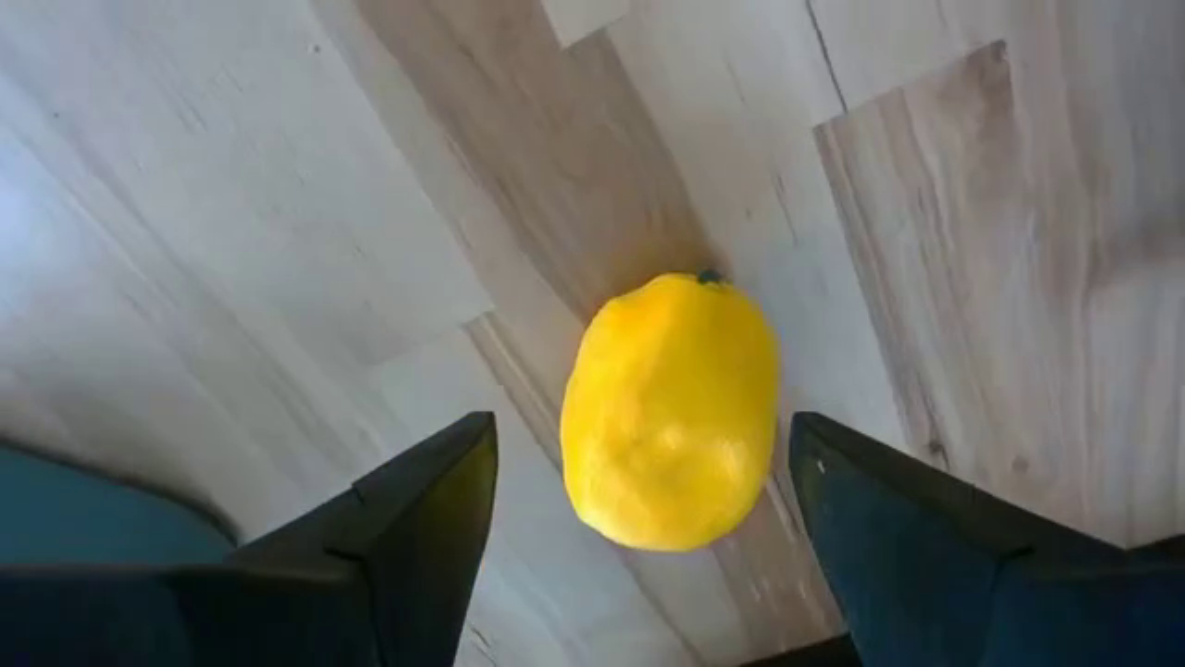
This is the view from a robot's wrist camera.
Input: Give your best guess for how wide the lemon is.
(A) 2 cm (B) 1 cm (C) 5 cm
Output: C
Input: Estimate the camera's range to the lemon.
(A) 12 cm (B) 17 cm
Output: A
